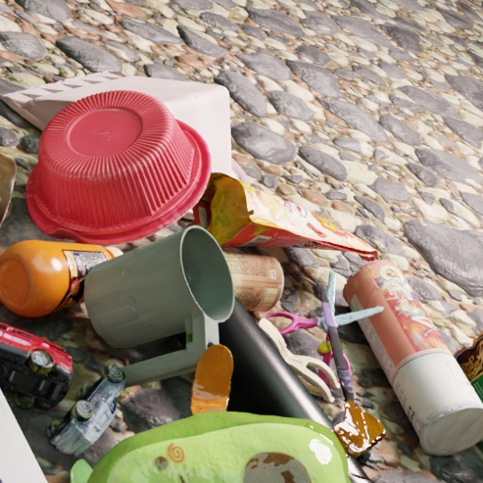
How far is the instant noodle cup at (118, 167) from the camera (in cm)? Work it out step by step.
Edges: (31, 172), (211, 172)
Actual size ≈ 17.8 cm
Apparent size = 211 - 31 = 180 px
Focal length ≈ 900 px
Distance = focal length × actual size / apparent size = 900 × 17.8 / 180 = 89.0 cm
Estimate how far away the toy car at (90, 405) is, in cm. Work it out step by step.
Edges: (125, 374), (55, 448)
Actual size ≈ 7.9 cm
Apparent size = √((125 - 55)² + (448 - 374)²) = 102 px
Distance = focal length × actual size / apparent size = 900 × 7.9 / 102 = 69.7 cm
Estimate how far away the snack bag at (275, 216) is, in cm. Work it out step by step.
Edges: (207, 186), (377, 257)
Actual size ≈ 19.6 cm
Apparent size = √((377 - 207)² + (257 - 186)²) = 184 px
Distance = focal length × actual size / apparent size = 900 × 19.6 / 184 = 95.9 cm
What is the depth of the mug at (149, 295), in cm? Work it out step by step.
Edges: (93, 328), (230, 271)
Actual size ≈ 12.5 cm
Apparent size = √((230 - 93)² + (328 - 271)²) = 148 px
Distance = focal length × actual size / apparent size = 900 × 12.5 / 148 = 76.0 cm
